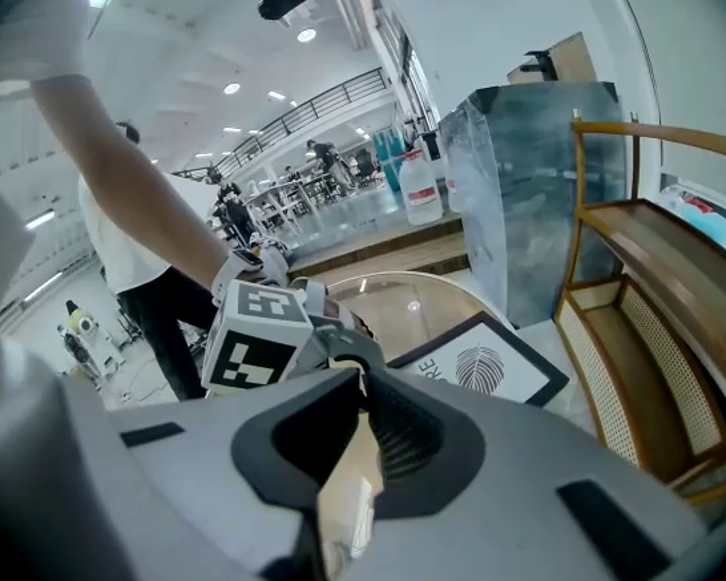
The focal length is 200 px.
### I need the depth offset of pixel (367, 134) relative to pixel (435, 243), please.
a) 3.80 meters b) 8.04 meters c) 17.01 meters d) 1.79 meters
a

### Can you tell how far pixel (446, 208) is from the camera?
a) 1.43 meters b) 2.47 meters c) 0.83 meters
a

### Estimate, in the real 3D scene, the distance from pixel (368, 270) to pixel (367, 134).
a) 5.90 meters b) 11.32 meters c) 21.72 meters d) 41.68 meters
a

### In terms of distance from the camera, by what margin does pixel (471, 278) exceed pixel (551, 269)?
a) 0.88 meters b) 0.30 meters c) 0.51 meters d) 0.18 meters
c

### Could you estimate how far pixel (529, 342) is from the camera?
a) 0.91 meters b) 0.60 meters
b

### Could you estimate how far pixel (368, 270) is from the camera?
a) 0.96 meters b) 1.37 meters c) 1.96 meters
b

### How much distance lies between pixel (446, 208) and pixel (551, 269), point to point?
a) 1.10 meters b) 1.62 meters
a

